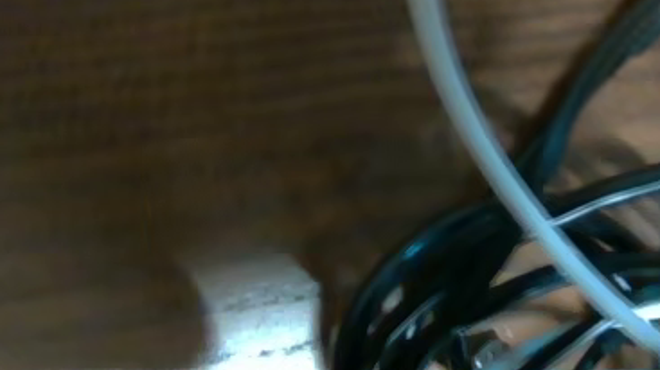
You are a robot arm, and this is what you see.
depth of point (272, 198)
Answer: Estimated at 10.2 cm.
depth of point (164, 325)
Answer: Estimated at 10.3 cm.
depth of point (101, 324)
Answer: Estimated at 10.0 cm.
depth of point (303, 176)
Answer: Estimated at 10.2 cm.
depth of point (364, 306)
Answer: Estimated at 10.7 cm.
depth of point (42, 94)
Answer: Estimated at 9.1 cm.
